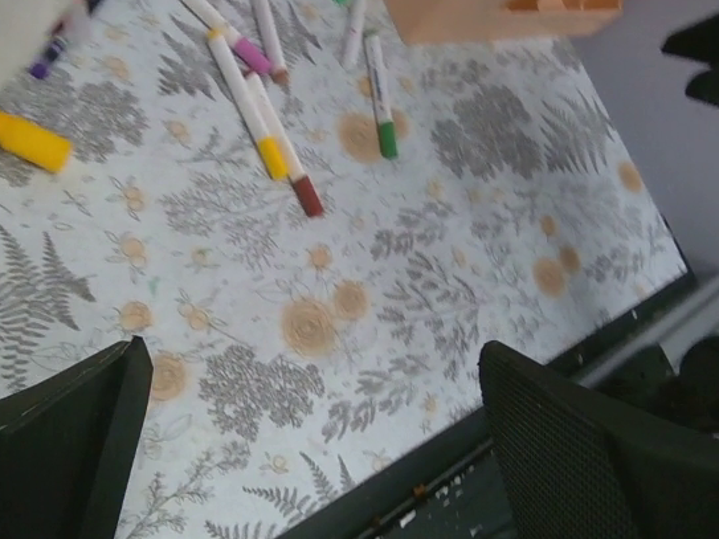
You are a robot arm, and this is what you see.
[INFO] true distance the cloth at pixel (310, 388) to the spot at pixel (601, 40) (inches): 24.1
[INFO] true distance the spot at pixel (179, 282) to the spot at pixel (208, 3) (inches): 9.0
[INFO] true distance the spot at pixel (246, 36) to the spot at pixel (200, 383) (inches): 10.8
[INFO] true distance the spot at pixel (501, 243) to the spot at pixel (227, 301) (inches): 10.6
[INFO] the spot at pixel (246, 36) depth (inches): 17.5
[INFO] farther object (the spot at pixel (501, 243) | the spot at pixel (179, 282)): spot at pixel (501, 243)
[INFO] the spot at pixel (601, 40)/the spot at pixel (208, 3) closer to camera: spot at pixel (208, 3)
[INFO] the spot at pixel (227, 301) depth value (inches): 14.4
